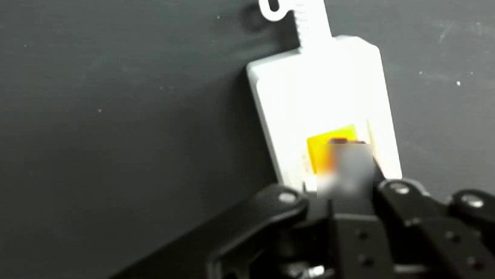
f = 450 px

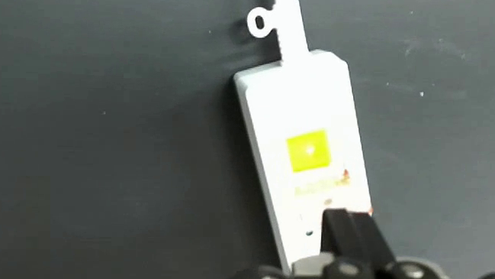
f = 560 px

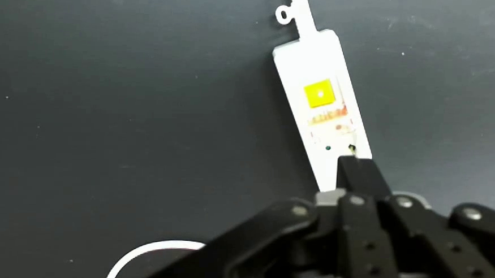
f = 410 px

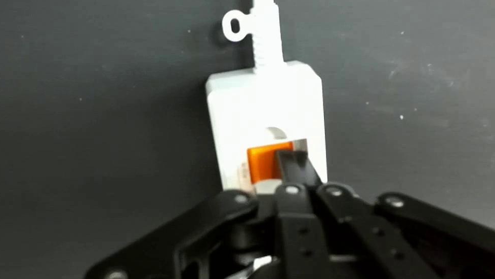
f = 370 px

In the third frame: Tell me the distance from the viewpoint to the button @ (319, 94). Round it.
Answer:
Approximately 12 inches
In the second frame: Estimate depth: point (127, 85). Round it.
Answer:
Approximately 11 inches
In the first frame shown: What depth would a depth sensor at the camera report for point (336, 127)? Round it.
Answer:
Approximately 7 inches
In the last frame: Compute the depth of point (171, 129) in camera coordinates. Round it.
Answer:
Approximately 8 inches
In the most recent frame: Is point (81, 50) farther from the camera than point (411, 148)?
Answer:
No
